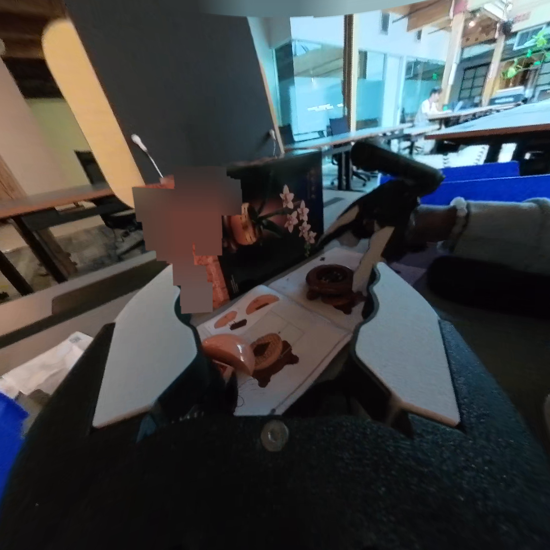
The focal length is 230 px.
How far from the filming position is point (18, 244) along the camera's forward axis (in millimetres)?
3263

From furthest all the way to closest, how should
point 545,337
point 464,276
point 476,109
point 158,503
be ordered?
1. point 476,109
2. point 464,276
3. point 545,337
4. point 158,503

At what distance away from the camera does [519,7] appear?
175.04 inches

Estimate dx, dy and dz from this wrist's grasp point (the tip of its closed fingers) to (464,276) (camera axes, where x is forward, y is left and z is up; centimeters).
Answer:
(18.1, -26.8, -1.1)

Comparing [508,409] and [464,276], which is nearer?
[508,409]

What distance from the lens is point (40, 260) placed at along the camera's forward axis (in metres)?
1.549

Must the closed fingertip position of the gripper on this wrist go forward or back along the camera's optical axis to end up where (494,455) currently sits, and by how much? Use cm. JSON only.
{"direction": "back", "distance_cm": 9.5}

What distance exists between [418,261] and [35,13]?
264.11 inches

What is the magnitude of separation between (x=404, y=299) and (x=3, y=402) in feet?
0.987

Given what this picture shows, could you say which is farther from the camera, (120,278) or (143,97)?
(120,278)

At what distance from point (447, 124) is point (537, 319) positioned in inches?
230.42

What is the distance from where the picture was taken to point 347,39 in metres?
3.669

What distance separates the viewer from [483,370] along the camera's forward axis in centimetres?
6.6

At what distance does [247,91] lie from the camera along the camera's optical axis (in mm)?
435

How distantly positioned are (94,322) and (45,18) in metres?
6.587

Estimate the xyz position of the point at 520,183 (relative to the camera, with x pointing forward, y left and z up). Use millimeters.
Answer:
(370, -395, 146)

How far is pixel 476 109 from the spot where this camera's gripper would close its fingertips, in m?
6.129

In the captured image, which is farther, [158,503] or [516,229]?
[516,229]

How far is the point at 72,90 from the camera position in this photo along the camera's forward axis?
0.294 metres

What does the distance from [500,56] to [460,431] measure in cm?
815.8

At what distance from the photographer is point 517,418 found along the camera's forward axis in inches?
2.21

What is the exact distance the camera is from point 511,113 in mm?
1879

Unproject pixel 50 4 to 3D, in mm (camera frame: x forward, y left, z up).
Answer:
(3623, 3529, 4253)

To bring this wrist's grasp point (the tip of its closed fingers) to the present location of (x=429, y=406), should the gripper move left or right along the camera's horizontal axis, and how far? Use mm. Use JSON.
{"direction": "right", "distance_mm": 39}

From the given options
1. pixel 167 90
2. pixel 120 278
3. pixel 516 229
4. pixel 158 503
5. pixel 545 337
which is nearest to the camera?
pixel 158 503

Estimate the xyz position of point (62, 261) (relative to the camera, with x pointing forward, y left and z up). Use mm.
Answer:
(2135, 1968, 126)

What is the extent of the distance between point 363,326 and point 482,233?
1.005ft
